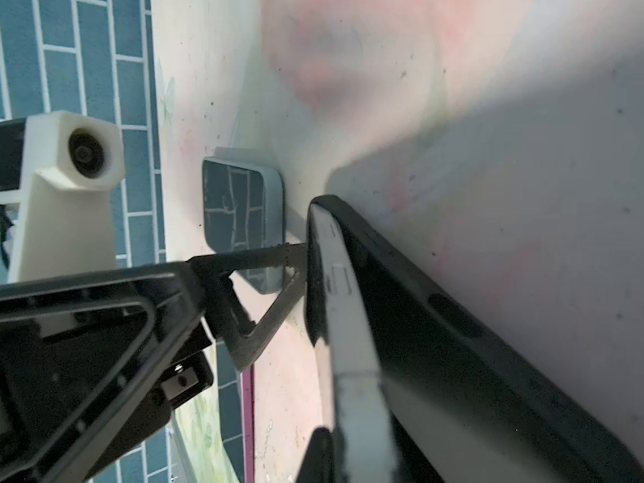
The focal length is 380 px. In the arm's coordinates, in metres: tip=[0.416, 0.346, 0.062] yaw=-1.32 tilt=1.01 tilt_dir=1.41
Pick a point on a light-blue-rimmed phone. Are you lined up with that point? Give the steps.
Light-blue-rimmed phone: at (240, 212)
Going straight down, the gripper lands at: (480, 380)
Gap right in the picture ≈ -0.183 m
Gap up in the picture ≈ 0.039 m
Picture right, in the arm's axes = (cos(yaw), sin(yaw)) = (cos(-1.32), sin(-1.32)) = (0.248, -0.969)
Picture up, in the arm's axes = (-sin(yaw), cos(yaw)) = (0.969, 0.248)
Move = gap right × picture right + gap up × picture up = -0.183 × (0.248, -0.969) + 0.039 × (0.969, 0.248) = (-0.008, 0.187) m
Target = tip + move = (0.416, 0.346) + (-0.008, 0.187) = (0.408, 0.533) m
Distance to move = √((-0.008)² + 0.187²) = 0.187 m
Lined up (within 0.02 m)? 0.187 ≥ 0.02, so no
